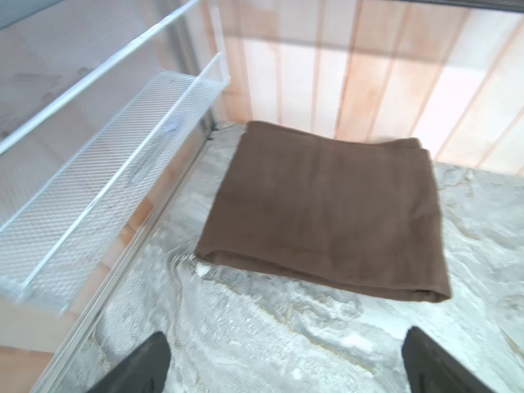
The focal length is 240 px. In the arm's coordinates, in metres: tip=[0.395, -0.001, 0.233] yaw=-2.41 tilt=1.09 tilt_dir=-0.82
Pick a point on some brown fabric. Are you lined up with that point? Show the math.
Brown fabric: at (326, 212)
Spot straight below the gripper: (288, 375)
Gap right in the image ~ 0.061 m
Gap up in the image ~ 0.190 m
Image right, in the arm's axes = (cos(yaw), sin(yaw)) = (cos(-2.41), sin(-2.41)) = (-0.744, -0.668)
Image up, in the arm's axes = (-sin(yaw), cos(yaw)) = (0.668, -0.744)
Move = gap right * image right + gap up * image up = 0.061 * (-0.744, -0.668) + 0.190 * (0.668, -0.744) = (0.082, -0.182) m
Target = tip + move = (0.395, -0.001) + (0.082, -0.182) = (0.477, -0.183) m
Distance to move = sqrt(0.082**2 + (-0.182)**2) = 0.200 m
Lined up (within 0.02 m)? 0.200 >= 0.02, so no
